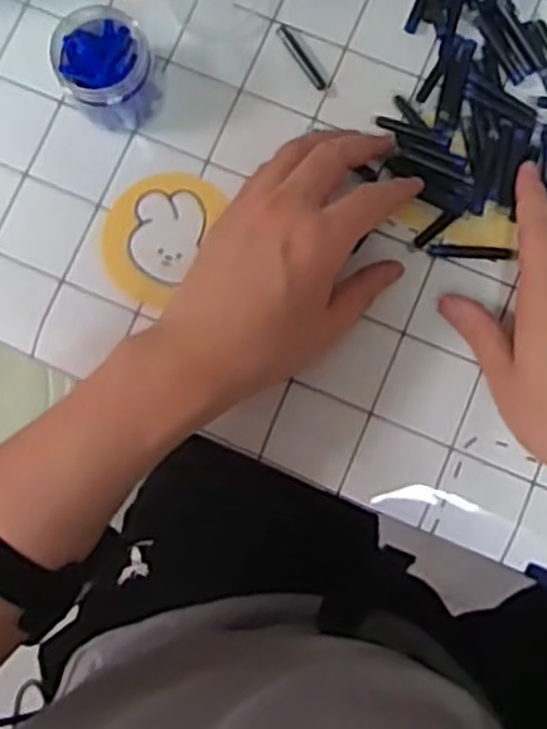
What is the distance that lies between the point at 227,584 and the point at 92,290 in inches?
10.22

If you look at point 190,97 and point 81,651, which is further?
point 81,651

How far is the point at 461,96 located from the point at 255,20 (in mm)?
133

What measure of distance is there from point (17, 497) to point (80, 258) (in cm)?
15.6

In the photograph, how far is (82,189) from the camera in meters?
0.50

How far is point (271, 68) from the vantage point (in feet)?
1.64

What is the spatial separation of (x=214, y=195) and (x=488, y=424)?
20.4 centimetres

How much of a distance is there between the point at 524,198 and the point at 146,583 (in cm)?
37.9

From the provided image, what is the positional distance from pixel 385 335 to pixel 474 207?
90 mm

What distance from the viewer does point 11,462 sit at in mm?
411

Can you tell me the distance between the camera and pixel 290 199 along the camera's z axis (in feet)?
1.39

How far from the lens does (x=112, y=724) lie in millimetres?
407

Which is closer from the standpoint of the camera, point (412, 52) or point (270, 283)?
point (270, 283)

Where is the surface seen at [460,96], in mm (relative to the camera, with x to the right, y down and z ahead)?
(110, -158, 485)

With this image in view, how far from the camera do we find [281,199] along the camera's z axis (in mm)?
425

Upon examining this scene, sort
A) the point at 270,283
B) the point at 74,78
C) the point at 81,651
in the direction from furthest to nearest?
the point at 81,651
the point at 74,78
the point at 270,283

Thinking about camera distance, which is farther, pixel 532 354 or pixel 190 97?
pixel 190 97

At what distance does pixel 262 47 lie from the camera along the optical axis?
501 millimetres

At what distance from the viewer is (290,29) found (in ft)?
1.64

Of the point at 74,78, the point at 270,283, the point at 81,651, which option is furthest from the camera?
the point at 81,651

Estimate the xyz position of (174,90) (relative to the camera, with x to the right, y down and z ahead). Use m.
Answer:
(-0.059, -0.164, 0.500)

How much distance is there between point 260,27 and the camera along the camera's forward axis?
502mm

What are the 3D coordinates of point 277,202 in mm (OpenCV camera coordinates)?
(2, -82, 424)
